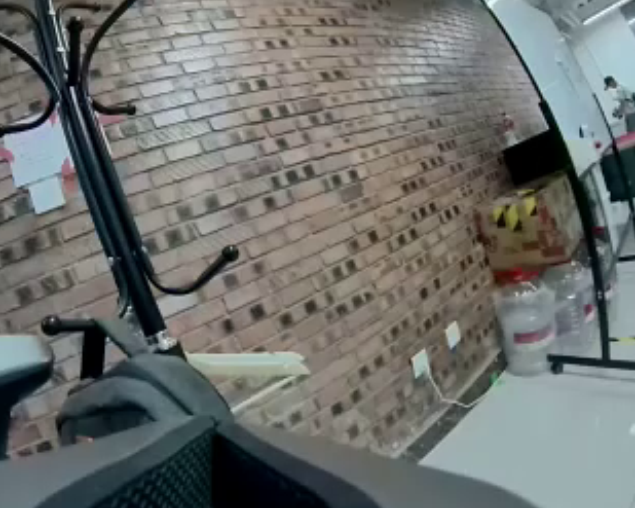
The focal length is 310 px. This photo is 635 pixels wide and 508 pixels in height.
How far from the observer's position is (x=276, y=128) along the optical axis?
1.05 meters

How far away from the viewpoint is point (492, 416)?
1321 millimetres

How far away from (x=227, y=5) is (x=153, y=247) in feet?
3.41

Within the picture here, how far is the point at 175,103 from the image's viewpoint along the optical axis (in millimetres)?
872

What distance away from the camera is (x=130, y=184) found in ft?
2.51

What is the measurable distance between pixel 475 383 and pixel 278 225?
1241 mm

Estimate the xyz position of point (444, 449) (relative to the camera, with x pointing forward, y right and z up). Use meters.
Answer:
(1.214, 0.584, -0.803)

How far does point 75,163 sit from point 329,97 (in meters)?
1.07

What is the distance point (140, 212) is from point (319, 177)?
2.046 ft

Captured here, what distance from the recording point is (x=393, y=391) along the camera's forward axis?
117.0cm

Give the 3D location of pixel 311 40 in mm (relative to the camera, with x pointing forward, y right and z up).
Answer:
(1221, 20, 912)

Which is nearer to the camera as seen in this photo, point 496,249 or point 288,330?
point 288,330

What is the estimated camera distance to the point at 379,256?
120.5 cm

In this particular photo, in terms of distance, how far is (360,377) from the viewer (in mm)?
1095

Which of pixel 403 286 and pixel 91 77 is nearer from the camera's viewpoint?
pixel 91 77

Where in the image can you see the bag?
(134,400)

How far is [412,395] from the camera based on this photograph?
1222 millimetres

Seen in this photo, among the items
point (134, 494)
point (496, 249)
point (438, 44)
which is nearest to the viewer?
point (134, 494)
